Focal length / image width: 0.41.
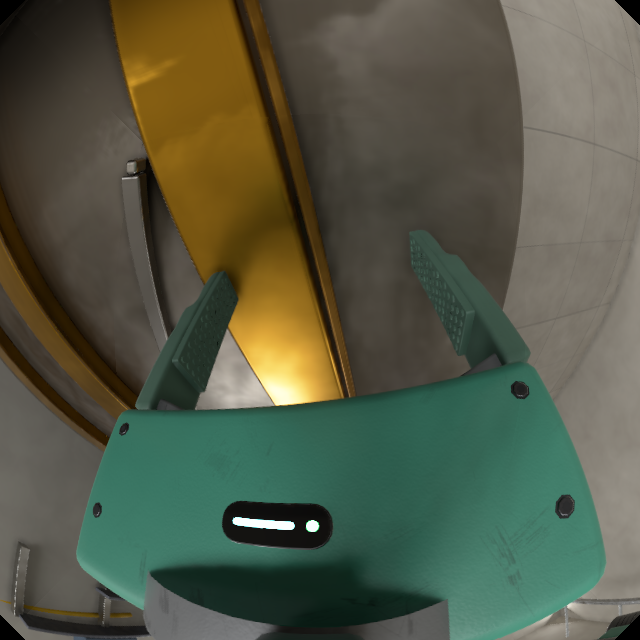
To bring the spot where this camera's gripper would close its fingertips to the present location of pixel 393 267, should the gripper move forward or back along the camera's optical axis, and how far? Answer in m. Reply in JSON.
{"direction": "forward", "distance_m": 0.034}

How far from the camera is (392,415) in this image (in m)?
0.044

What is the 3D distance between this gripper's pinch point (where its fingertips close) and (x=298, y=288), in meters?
0.020

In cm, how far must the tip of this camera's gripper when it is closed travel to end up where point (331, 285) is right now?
1.5

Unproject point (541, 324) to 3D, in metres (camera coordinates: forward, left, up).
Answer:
(1.358, -1.531, -0.031)

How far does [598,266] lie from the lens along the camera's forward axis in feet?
3.385

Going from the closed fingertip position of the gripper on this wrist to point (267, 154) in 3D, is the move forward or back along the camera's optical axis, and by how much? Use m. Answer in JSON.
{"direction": "back", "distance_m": 0.038}

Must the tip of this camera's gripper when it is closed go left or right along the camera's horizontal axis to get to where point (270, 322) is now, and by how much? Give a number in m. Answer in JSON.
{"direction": "left", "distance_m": 0.031}

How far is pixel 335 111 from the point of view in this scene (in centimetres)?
11.2

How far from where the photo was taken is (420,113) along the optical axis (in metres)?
0.109

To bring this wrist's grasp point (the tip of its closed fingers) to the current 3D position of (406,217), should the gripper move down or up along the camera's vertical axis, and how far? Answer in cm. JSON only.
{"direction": "up", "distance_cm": 3.6}

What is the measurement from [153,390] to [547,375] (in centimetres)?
282.8

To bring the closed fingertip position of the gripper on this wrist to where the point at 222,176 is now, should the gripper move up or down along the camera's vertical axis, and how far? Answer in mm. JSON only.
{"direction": "up", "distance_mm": 41}

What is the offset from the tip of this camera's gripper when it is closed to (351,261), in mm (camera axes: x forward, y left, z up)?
(31, -23, 10)

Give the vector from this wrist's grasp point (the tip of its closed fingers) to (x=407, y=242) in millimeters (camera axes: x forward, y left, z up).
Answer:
(21, -60, 22)

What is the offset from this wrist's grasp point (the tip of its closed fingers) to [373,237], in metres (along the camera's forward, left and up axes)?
(0.019, -0.036, 0.024)

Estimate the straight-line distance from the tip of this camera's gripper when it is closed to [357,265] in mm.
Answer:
43

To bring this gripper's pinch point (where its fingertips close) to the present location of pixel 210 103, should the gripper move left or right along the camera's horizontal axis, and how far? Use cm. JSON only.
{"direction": "left", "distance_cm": 5.0}

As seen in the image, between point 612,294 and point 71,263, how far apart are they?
2.825 metres

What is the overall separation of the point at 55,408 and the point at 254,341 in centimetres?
53.2
